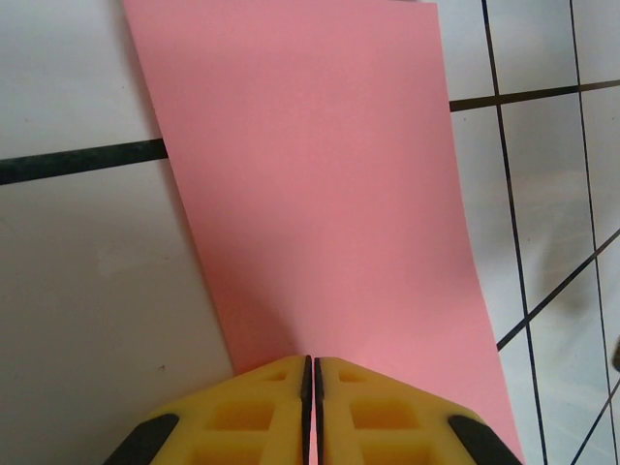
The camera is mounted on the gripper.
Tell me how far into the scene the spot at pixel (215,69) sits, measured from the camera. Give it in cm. 8.3 cm
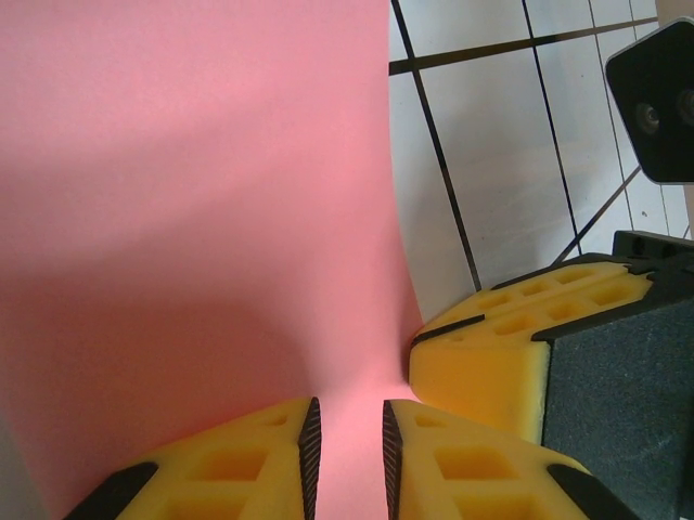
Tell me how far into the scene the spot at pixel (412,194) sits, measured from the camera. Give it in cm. 13.3 cm
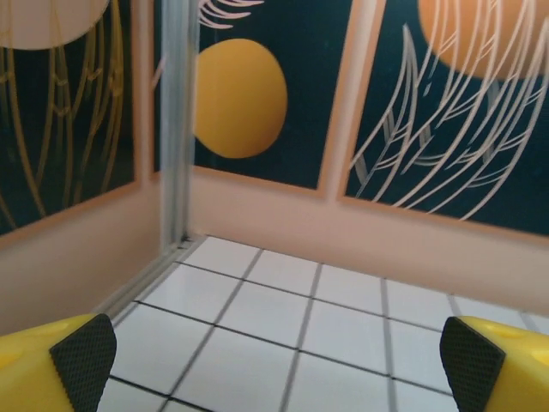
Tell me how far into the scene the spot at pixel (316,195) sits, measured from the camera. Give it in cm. 53.7 cm
